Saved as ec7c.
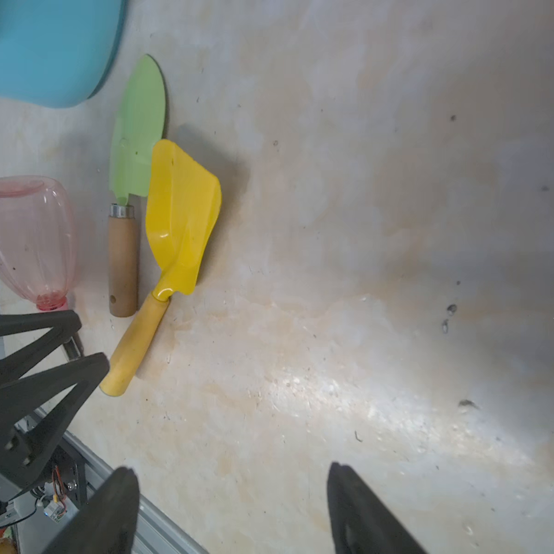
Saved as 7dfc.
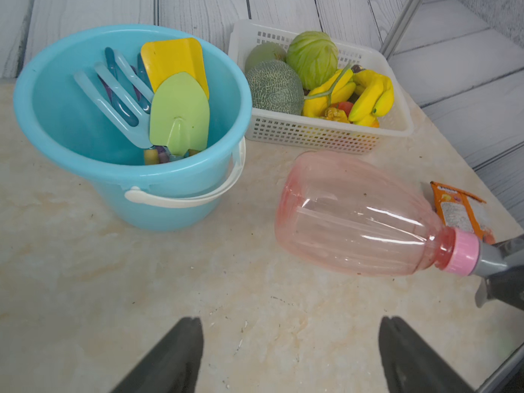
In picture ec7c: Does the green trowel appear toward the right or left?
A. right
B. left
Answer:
B
